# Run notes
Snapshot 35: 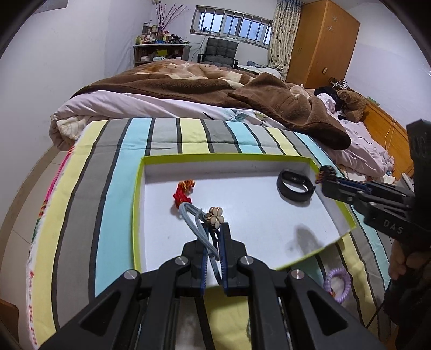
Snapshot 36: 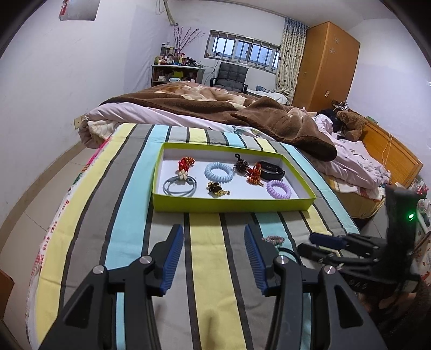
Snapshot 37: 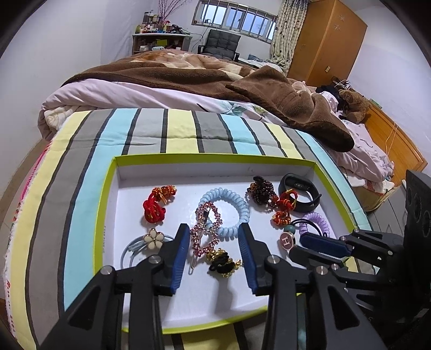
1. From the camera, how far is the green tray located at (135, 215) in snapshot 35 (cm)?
13.9
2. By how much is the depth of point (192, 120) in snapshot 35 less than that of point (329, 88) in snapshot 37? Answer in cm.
78.5
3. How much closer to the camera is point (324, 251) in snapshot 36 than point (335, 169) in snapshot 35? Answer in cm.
16.6
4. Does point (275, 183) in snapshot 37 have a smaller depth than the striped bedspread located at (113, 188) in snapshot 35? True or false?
false
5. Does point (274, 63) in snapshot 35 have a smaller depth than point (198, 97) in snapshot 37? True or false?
false
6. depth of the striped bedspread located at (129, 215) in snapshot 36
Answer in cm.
20.5
